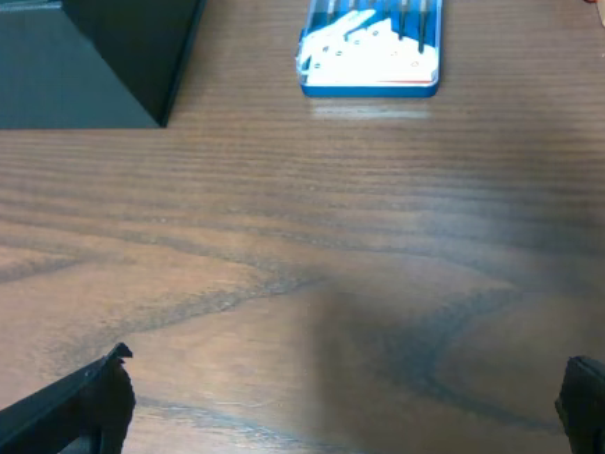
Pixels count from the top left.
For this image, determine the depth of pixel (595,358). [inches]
6.0

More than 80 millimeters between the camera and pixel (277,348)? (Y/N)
Y

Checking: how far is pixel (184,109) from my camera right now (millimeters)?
246

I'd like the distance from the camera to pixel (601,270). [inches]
6.5

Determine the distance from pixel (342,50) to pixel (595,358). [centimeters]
18.3

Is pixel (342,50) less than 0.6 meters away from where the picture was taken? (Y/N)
Y

